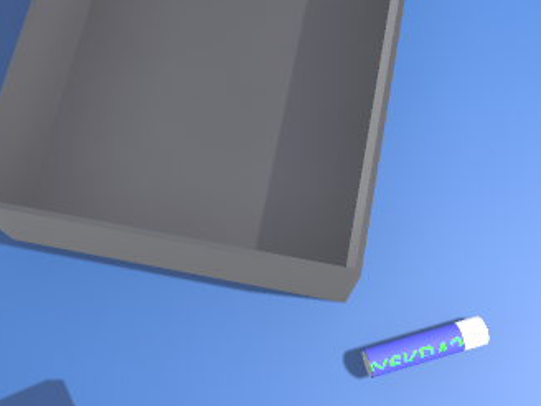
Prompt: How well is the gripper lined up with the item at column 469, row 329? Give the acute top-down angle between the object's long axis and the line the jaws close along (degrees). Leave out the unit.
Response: 16

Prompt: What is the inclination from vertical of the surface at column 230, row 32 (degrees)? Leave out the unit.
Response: 90

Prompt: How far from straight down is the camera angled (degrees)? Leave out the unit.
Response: 19

